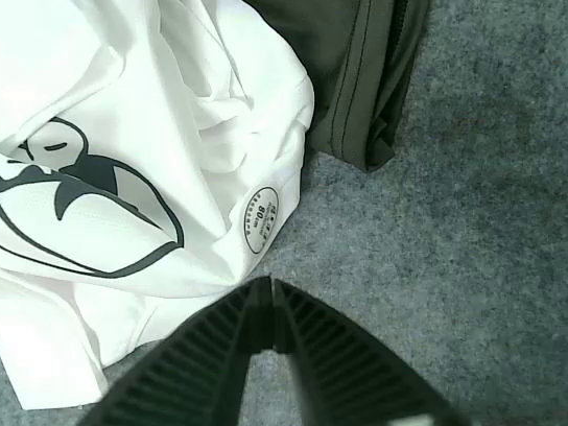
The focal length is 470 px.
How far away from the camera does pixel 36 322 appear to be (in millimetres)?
246

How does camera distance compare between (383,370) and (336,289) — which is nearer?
(383,370)

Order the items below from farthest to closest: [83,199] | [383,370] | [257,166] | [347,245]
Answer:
[347,245]
[257,166]
[83,199]
[383,370]

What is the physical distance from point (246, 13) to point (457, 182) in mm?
141

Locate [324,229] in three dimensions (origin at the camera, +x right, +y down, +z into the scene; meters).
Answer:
(0.023, 0.009, 0.263)

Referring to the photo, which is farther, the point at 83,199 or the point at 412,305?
the point at 412,305

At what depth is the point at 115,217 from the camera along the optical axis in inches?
8.09

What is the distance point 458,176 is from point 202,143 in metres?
0.14

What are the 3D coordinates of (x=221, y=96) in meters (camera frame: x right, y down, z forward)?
(-0.031, -0.058, 0.236)

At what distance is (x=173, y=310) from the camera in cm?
24.8

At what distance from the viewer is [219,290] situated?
21.5 centimetres

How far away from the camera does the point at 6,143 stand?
217 millimetres

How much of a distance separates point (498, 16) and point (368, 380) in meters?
0.23

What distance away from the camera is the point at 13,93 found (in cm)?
20.9

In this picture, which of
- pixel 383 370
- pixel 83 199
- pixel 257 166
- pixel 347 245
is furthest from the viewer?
pixel 347 245

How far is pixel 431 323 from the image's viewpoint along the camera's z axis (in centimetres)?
25.6

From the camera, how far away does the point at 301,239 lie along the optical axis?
264 mm

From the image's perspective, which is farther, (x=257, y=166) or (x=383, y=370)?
(x=257, y=166)

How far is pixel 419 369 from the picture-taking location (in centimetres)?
25.7

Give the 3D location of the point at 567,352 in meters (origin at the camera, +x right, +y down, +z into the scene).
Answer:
(0.151, 0.074, 0.247)

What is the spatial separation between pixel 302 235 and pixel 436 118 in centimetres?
9.8

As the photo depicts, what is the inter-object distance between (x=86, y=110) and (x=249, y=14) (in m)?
0.09

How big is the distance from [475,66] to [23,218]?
0.23 m
